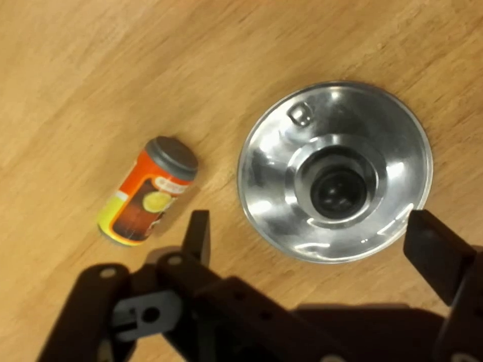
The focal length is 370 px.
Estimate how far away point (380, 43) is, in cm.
16.9
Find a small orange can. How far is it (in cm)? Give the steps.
Location: (161, 175)
Opposite edges: (116, 240), (182, 143)
Size in pixels = √((182 − 116)² + (240 − 143)²) = 117 px
Actual size ≈ 5.8 cm
Depth = focal length × actual size / size in pixels = 370 × 5.8 / 117 = 18.3 cm
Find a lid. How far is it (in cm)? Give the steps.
Location: (170, 154)
Opposite edges: (150, 139), (196, 173)
Size in pixels = √((196 − 150)² + (173 − 139)²) = 57 px
Actual size ≈ 2.6 cm
Depth = focal length × actual size / size in pixels = 370 × 2.6 / 57 = 16.9 cm
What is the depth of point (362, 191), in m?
0.159
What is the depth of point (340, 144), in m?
0.164
